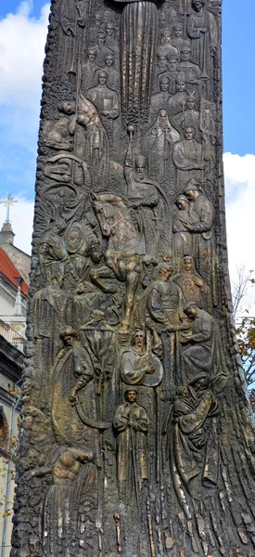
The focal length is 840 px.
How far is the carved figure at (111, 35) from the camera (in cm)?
937.5
